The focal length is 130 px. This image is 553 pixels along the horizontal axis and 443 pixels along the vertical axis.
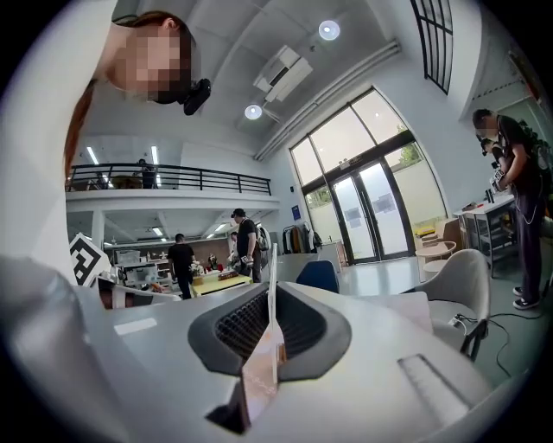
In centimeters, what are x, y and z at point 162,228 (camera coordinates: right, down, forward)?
(-427.8, 36.5, 405.1)

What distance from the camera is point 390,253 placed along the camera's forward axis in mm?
2542

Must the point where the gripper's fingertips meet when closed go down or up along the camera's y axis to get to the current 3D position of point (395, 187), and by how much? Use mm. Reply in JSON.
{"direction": "up", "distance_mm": 801}

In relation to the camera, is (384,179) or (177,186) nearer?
(384,179)

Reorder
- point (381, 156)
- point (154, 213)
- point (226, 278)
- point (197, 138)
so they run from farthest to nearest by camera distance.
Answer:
point (197, 138) → point (154, 213) → point (381, 156) → point (226, 278)

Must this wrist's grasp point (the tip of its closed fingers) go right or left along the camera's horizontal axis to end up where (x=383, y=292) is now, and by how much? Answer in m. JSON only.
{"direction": "right", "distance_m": 1.683}

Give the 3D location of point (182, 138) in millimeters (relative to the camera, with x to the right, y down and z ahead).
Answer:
(-3165, -2735, 3483)

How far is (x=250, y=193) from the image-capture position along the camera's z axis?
14.946ft

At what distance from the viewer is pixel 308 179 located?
168.54 inches

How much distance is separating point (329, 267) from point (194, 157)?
4.794 metres

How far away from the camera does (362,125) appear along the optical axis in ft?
9.004

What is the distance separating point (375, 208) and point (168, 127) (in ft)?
22.385

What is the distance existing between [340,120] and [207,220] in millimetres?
5786

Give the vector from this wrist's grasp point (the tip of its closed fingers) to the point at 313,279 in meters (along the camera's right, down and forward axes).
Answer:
(0.353, 0.508, 1.015)

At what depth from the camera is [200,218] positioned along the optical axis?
450.6 centimetres

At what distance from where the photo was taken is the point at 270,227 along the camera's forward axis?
5.350 metres

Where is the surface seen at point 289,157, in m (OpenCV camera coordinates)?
(0.489, -2.299, 4.555)

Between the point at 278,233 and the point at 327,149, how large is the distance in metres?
3.381

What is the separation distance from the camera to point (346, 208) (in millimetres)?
3379

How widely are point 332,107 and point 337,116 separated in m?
0.331

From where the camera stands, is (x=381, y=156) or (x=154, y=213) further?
(x=154, y=213)

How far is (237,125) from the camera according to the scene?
447.6 centimetres

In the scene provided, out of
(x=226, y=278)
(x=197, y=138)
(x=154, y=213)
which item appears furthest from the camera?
(x=197, y=138)

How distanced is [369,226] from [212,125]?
20.765 ft

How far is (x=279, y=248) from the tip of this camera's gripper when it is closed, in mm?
4889

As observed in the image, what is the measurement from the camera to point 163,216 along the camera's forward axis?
3.322 m

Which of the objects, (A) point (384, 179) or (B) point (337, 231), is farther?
(B) point (337, 231)
